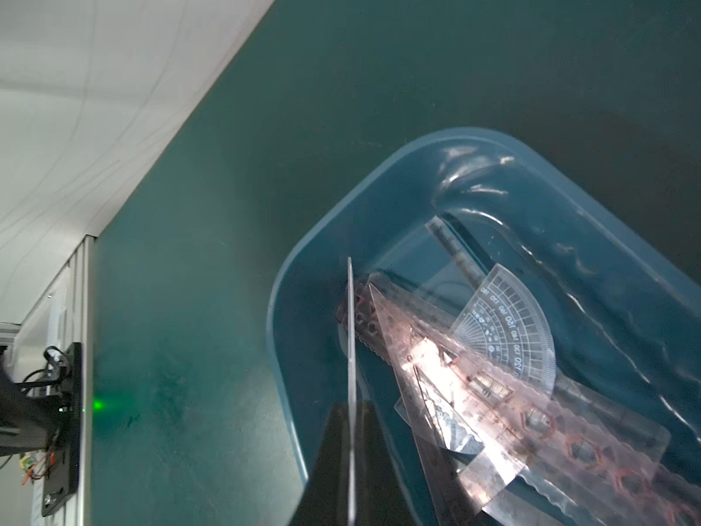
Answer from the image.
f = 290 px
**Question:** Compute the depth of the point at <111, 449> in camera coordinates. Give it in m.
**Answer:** 0.35

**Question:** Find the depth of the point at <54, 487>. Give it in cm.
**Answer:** 37

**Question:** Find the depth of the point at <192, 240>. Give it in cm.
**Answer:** 38

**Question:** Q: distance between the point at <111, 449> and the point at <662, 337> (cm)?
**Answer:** 51

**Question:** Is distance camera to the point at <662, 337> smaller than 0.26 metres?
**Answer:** yes

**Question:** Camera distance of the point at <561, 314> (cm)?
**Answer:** 16

